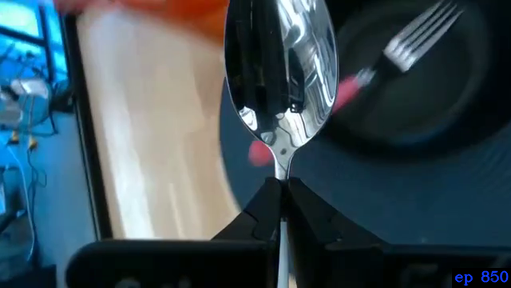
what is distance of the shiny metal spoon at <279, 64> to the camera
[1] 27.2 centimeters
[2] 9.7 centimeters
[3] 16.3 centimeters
2
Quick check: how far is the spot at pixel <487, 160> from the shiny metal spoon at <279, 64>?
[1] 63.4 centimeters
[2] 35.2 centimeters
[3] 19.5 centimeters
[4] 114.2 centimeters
3
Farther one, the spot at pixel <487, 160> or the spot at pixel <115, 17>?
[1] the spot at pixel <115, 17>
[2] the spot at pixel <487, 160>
1
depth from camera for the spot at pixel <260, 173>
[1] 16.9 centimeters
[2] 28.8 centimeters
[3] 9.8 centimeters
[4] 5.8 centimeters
2
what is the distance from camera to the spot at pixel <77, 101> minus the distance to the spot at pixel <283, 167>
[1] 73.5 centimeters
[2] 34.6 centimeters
2
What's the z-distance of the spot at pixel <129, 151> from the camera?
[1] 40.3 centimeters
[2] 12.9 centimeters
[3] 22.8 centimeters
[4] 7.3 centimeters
1
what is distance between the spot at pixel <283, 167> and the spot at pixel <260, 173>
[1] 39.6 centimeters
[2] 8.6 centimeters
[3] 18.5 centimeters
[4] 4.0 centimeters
3
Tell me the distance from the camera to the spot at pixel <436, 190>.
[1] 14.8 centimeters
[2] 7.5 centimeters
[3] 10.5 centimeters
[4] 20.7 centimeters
4
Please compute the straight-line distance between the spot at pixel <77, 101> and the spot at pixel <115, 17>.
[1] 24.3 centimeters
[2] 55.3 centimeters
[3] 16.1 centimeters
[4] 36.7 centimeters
3
